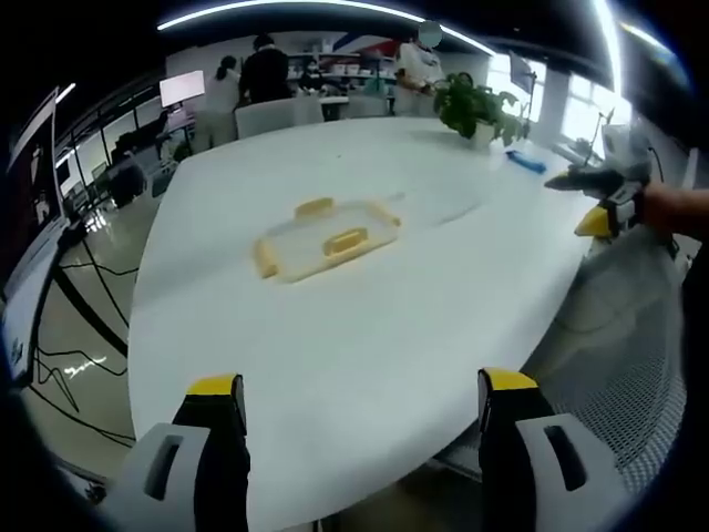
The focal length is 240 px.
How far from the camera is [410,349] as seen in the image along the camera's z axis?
0.674 feet

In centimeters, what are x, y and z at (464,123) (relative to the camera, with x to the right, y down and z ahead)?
(38.7, -52.9, 70.2)

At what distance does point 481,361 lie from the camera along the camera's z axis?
0.630 ft

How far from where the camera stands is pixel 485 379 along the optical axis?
90mm

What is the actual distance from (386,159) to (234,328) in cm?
53.5

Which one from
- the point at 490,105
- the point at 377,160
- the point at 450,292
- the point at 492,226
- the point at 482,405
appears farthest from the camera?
the point at 490,105

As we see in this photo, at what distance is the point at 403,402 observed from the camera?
6.66 inches

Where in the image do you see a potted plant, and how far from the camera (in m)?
(478, 109), 0.622 m

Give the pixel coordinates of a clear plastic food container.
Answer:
(327, 236)

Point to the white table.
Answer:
[355,333]

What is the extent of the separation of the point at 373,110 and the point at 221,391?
295.5 centimetres

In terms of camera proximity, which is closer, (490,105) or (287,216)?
(287,216)

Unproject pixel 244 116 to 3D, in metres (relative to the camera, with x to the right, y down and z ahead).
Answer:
(-0.543, -0.684, 0.826)

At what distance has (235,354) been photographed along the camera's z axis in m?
0.193

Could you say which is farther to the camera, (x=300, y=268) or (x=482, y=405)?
(x=300, y=268)

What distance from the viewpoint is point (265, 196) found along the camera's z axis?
41.4 centimetres

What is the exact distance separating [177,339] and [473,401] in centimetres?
31.0

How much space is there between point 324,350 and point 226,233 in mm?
257

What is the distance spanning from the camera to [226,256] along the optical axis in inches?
11.49

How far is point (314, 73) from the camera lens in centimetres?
323.4
